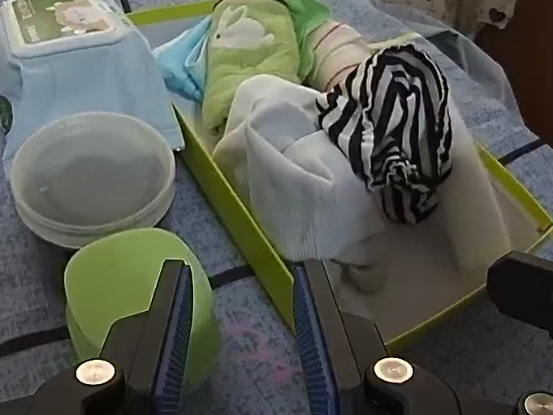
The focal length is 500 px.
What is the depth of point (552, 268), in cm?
10.5
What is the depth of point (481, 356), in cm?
20.7
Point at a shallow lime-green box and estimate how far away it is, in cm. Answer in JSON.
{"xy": [424, 291], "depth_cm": 23.3}
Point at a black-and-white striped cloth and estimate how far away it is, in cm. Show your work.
Location: (387, 115)
Edges: (356, 67), (442, 181)
Apparent span = sqrt((442 - 356)^2 + (181 - 67)^2) = 143 px
Physical span: about 7.0 cm
Distance = focal length * physical span / apparent span = 500 * 7.0 / 143 = 24.5 cm
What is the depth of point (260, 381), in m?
0.196
